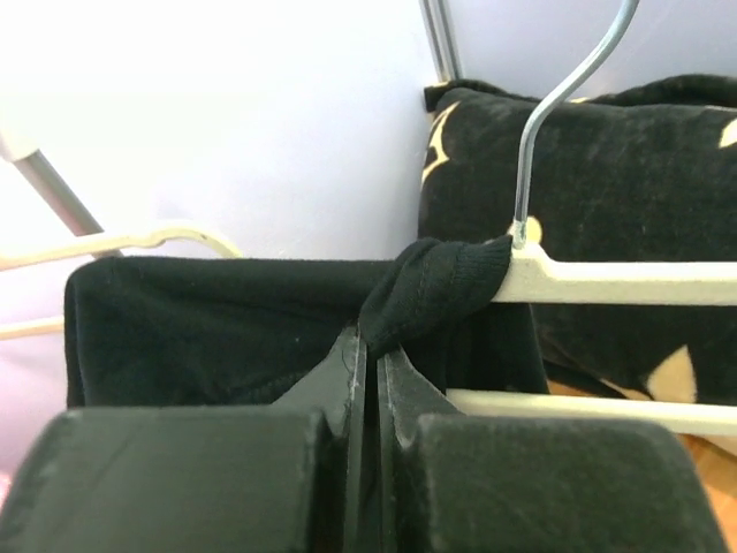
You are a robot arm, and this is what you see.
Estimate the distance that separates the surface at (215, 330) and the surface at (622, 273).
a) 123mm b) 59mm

a) 123mm

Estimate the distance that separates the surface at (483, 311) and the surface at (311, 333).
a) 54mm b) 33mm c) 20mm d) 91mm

a) 54mm

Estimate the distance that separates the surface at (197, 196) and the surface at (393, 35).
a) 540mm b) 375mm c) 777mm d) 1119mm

b) 375mm

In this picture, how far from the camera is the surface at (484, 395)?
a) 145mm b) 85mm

a) 145mm

